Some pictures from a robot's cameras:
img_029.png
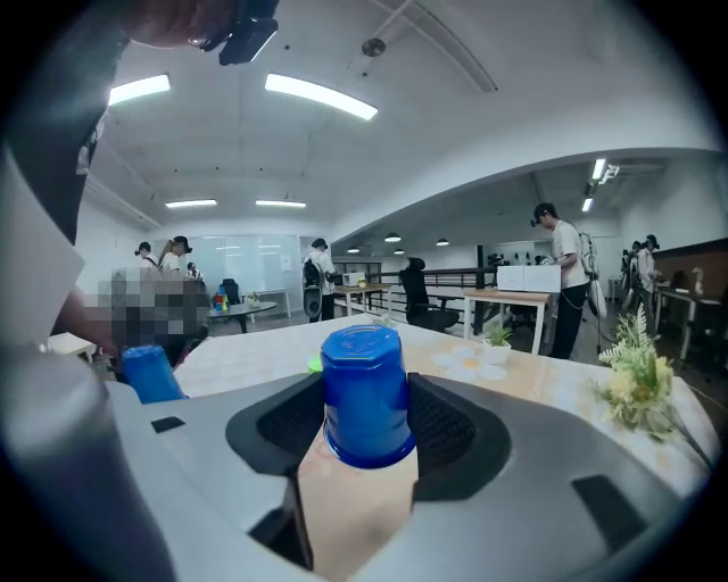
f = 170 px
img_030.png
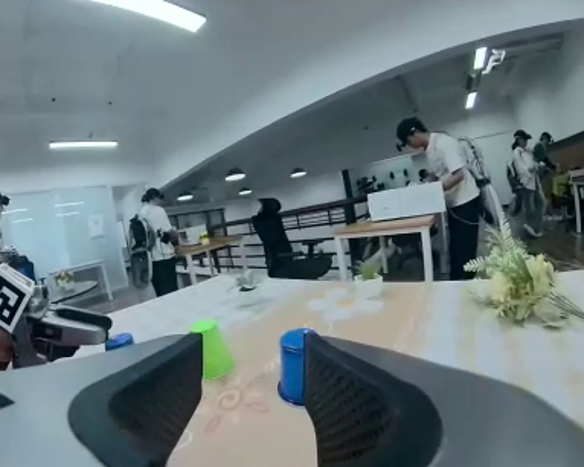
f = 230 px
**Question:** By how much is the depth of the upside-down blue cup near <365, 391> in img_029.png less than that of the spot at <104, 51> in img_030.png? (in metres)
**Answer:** 1.89 m

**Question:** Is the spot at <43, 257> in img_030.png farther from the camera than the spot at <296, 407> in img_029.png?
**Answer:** Yes

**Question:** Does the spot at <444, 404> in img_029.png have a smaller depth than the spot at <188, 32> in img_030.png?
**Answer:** Yes

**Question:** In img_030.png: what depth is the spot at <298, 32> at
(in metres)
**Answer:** Around 2.31 m

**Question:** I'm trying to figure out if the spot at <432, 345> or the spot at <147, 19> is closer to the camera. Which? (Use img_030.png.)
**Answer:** The spot at <432, 345>

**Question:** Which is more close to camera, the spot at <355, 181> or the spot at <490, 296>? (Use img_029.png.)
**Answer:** The spot at <490, 296>

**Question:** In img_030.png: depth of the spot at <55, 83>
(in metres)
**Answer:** Around 2.01 m

